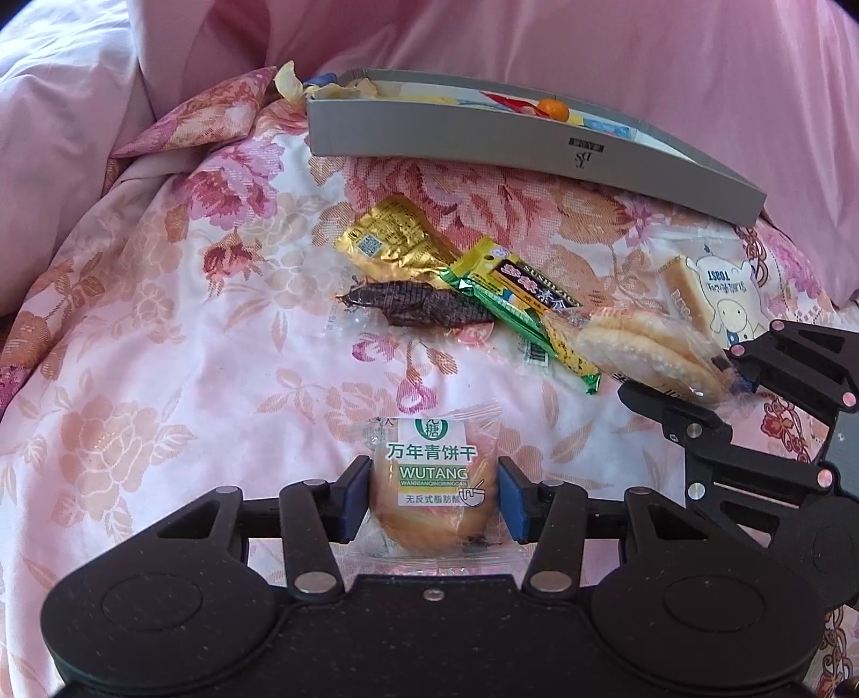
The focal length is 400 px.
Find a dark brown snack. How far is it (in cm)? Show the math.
Position in the image: (423, 308)
Edge pixels: (340, 300), (485, 308)
Apparent size = √((485 − 340)² + (308 − 300)²) = 145 px
True size ≈ 8.0 cm
Depth = focal length × true size ÷ apparent size = 400 × 8.0 ÷ 145 = 22.1 cm
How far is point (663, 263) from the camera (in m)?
0.240
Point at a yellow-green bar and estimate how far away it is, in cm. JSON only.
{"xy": [515, 300], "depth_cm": 21.5}
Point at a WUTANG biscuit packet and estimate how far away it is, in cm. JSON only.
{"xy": [435, 483], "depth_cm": 13.0}
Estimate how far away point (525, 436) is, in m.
0.188
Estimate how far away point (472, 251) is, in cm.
23.6
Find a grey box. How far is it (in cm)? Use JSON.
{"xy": [510, 144], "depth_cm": 20.4}
